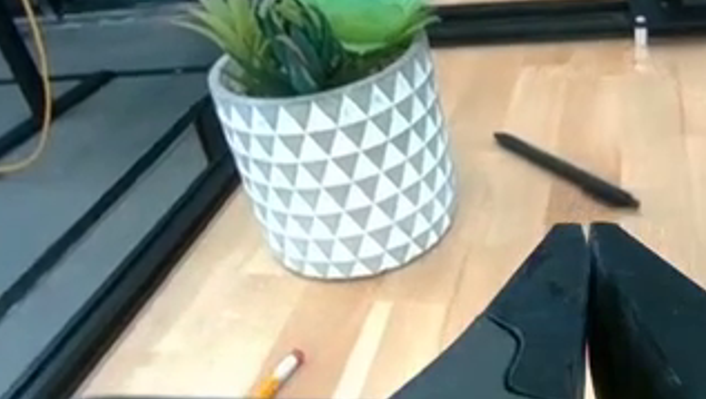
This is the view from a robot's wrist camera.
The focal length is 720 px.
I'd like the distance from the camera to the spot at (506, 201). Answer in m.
0.483 m
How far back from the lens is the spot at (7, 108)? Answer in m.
3.091 m
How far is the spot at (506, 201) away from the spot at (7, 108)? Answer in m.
2.991 m
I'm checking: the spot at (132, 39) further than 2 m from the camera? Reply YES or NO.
YES
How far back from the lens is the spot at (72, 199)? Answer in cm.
234.1 cm
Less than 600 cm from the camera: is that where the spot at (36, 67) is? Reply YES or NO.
YES
